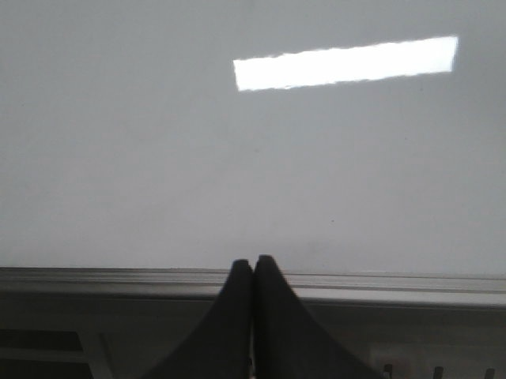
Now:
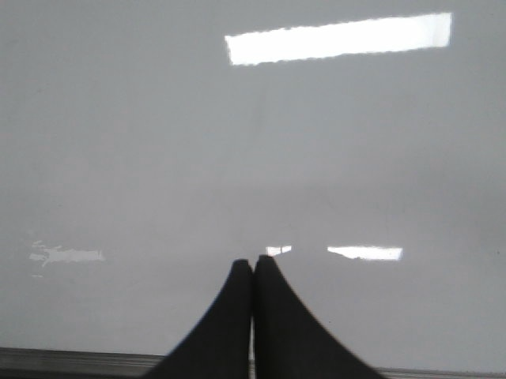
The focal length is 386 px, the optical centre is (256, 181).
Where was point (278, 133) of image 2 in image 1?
[274, 12]
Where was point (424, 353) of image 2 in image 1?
[452, 254]
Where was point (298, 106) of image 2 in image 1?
out of view
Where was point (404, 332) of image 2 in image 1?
[425, 230]
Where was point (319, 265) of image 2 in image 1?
[320, 155]
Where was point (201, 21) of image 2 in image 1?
out of view
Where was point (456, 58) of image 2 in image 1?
out of view
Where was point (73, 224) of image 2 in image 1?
[38, 121]
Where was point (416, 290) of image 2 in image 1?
[438, 179]
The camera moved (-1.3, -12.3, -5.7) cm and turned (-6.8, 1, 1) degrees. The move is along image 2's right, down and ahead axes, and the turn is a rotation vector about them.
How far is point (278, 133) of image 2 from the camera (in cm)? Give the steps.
Same point in image 1: (274, 12)
Lens distortion: small
Corrected for the turn = (274, 12) rotated by (6.8, -1, -1) degrees = (265, -46)
Disparity in y = -46 − 133 = -179 px
Pixels from centre = -46 − 181 = -227 px
Depth = (focal length × move down − pixels from centre × move ahead) ÷ disparity = (386 × (-12.3) − (-227) × (-5.7)) ÷ (-179) = (-4747.8 − 1293.9) ÷ (-179) = -6041.7 ÷ (-179) = 33.8 cm
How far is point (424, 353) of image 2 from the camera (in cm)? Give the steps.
Same point in image 1: (452, 254)
Lens distortion: small
Corrected for the turn = (452, 254) rotated by (6.8, -1, -1) degrees = (442, 204)
Disparity in y = 204 − 353 = -149 px
Pixels from centre = 204 − 181 = 23 px
Depth = (focal length × move down − pixels from centre × move ahead) ÷ disparity = (386 × (-12.3) − 23 × (-5.7)) ÷ (-149) = (-4747.8 − (-131.1)) ÷ (-149) = -4616.7 ÷ (-149) = 31.0 cm
